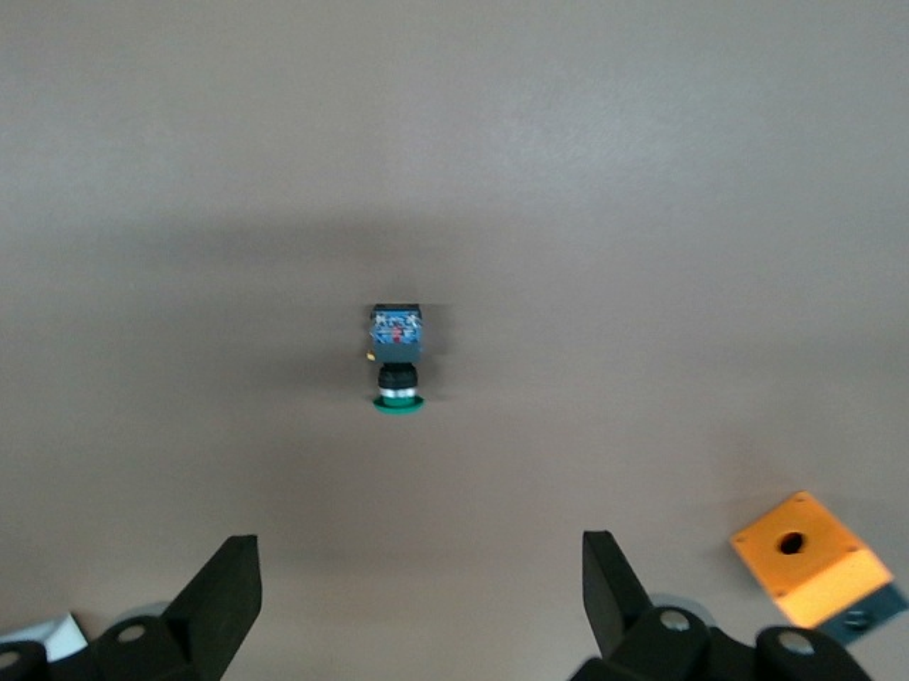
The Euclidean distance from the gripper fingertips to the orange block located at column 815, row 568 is 35.8 centimetres.
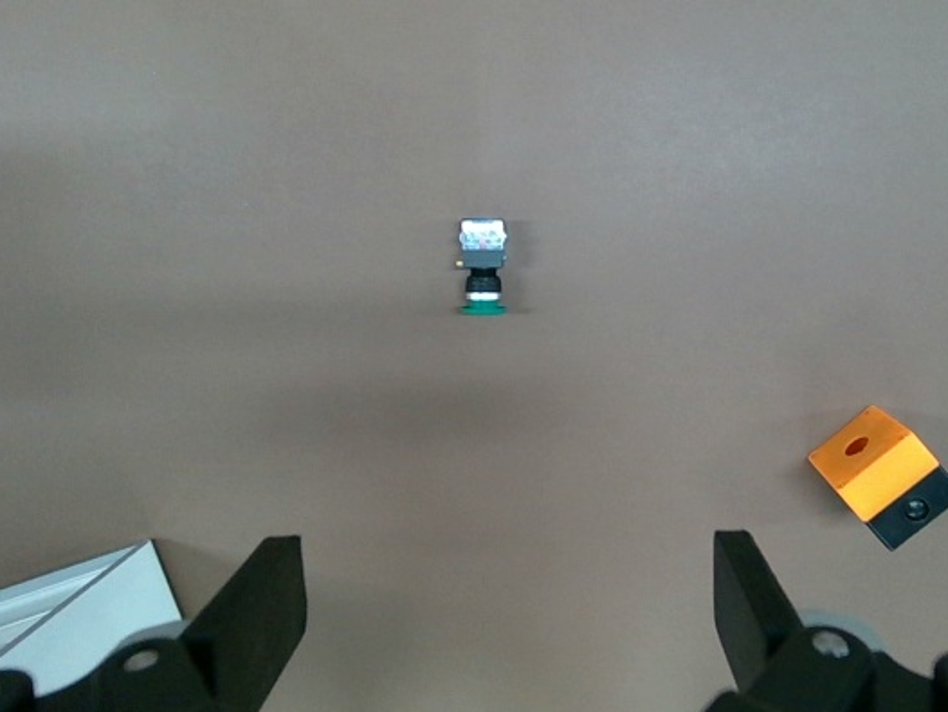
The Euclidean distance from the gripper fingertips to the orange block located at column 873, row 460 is 43.9 centimetres.
